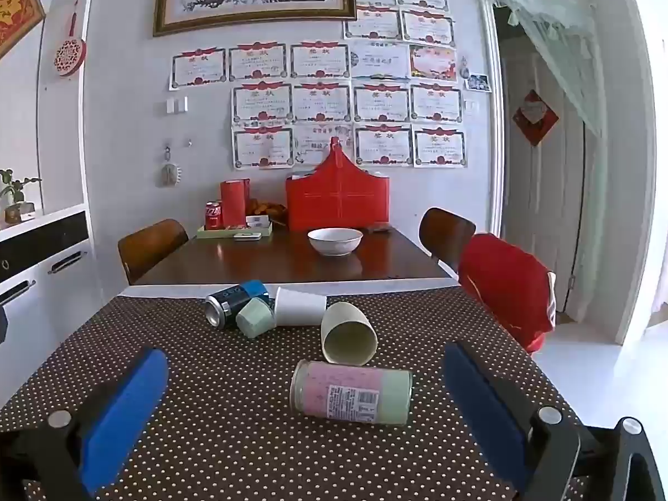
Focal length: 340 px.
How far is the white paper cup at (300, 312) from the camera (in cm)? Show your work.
Actual span ≈ 6.1 cm
Opposite edges: (300, 292), (300, 325)
Span in pixels = 325 - 292 = 33 px
Distance from the camera = focal length · actual span / span in pixels = 340 · 6.1 / 33 = 62.8 cm
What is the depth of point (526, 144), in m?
2.11
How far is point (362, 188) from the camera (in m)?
1.37
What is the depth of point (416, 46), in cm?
138.3
